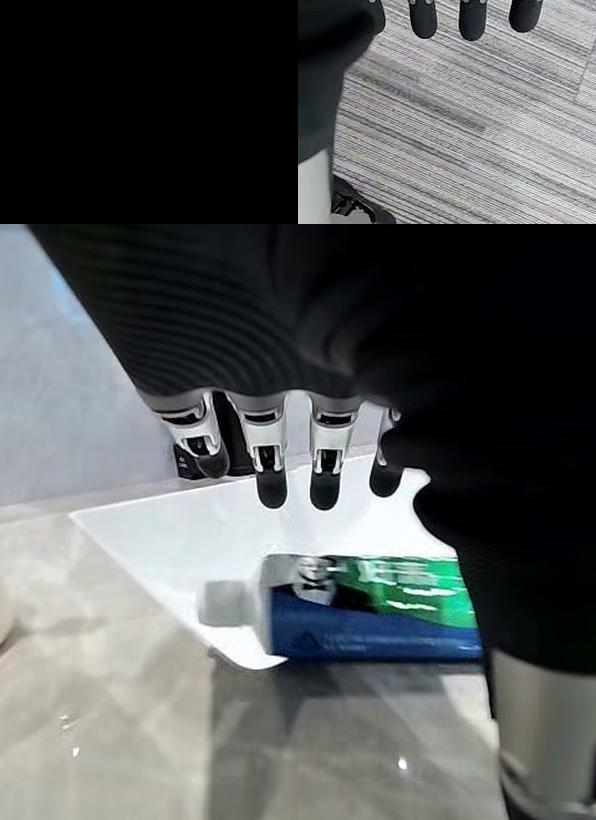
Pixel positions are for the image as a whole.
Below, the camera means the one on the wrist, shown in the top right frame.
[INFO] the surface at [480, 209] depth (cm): 53.5
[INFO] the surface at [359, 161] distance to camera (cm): 52.8
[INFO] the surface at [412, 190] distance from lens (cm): 53.0
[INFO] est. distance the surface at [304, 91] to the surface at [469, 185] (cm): 48.0
